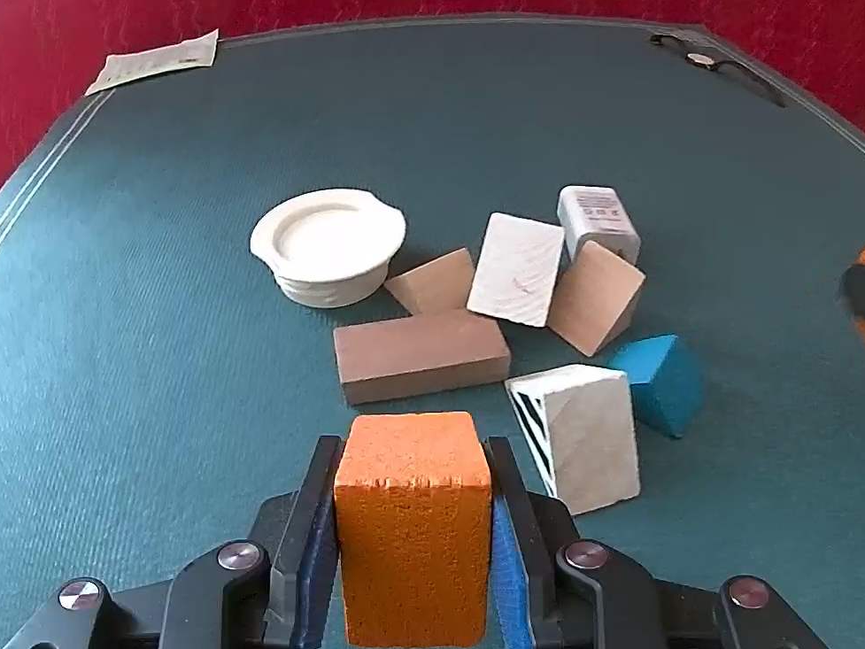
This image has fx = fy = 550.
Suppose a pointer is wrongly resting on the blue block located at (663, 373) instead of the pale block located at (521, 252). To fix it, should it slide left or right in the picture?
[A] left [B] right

A

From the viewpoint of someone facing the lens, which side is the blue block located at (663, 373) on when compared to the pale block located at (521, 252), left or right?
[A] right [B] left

B

